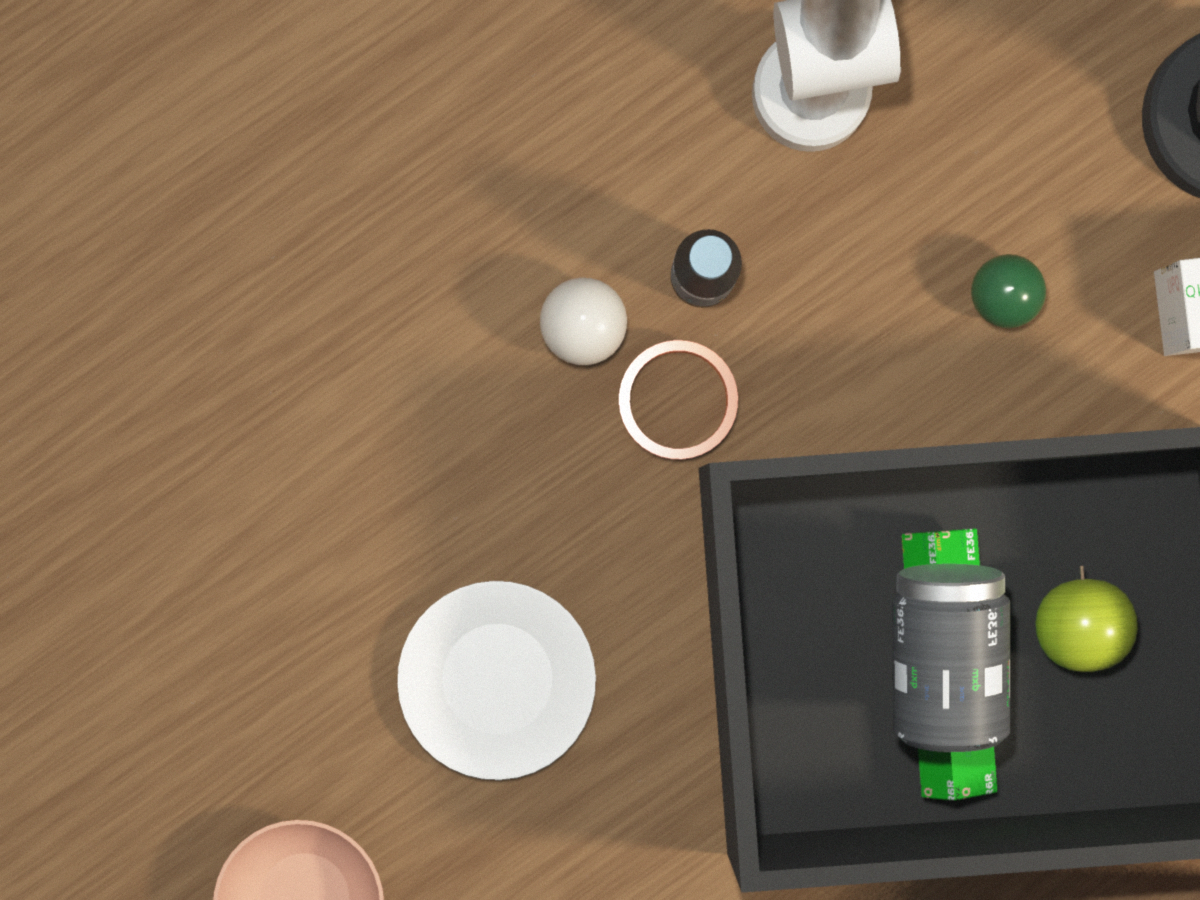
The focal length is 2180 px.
1. I'd like the distance from the camera to the surface at (986, 863).
A) 2.7ft
B) 5.0ft
B
2. I'm wondering how far the bottle at pixel (705, 268) is from the ball at pixel (1008, 291).
A) 5.4ft
B) 2.9ft
C) 1.5ft
D) 0.8ft
D
3. For this image, is the ball at pixel (1008, 291) less than 12ft away from the camera?
A) No
B) Yes
B
4. Give the 3D distance separating the plate at pixel (496, 680) and the surface at (905, 794).
A) 0.6ft
B) 0.3ft
C) 1.1ft
D) 0.2ft
C
5. What's the range from the camera to the plate at pixel (496, 680)?
A) 9.8ft
B) 5.5ft
C) 30.2ft
D) 17.2ft
B
